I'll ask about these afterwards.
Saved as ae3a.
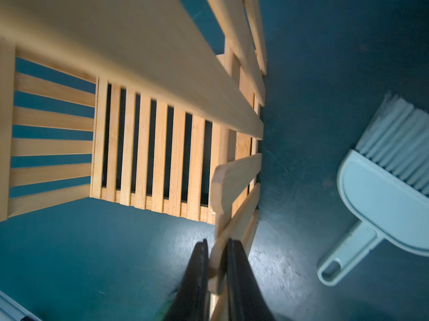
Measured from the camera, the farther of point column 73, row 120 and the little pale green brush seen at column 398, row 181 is point column 73, row 120.
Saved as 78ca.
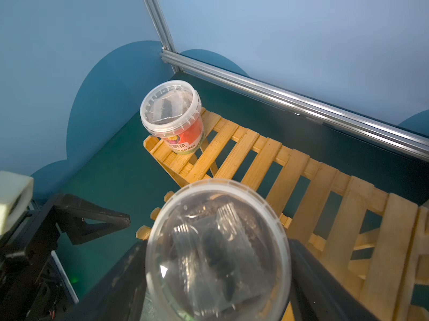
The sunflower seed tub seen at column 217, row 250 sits 8.6cm from the camera.
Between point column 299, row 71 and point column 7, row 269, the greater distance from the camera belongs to point column 299, row 71.
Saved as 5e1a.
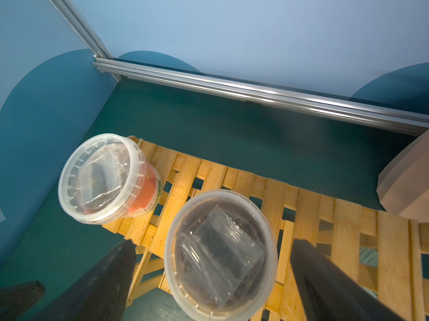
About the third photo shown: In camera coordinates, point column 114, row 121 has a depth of 61.4cm.
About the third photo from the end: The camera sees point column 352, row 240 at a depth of 20.9cm.
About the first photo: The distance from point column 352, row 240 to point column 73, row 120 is 39.3cm.
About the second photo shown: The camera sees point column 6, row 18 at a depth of 39.6cm.
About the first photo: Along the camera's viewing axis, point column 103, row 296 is 34.9cm out.
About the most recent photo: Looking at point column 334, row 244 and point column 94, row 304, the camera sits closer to point column 94, row 304.
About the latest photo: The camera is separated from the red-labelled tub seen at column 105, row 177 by 14.4cm.
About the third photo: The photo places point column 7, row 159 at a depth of 48.4cm.
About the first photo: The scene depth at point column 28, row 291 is 43.4cm.
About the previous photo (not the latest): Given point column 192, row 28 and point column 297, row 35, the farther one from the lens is point column 192, row 28.
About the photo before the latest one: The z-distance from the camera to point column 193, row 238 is 8.8cm.
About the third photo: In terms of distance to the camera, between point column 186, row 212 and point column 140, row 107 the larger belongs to point column 140, row 107.
